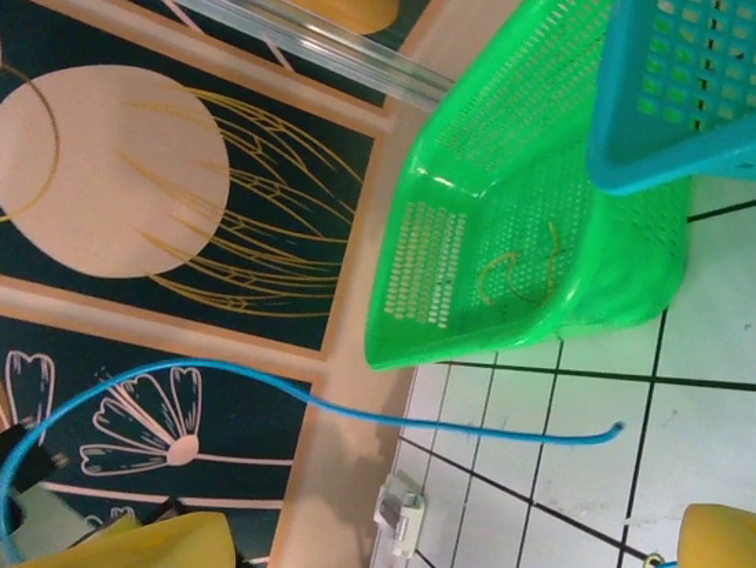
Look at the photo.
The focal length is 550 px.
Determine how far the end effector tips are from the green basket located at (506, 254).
Approx. 44.7 cm
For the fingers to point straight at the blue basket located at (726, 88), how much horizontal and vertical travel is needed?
Right by 13.6 cm, up by 6.3 cm
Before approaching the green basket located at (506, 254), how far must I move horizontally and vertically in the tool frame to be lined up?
Right by 5.9 cm, down by 9.0 cm
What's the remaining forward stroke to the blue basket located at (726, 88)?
Approx. 21.9 cm
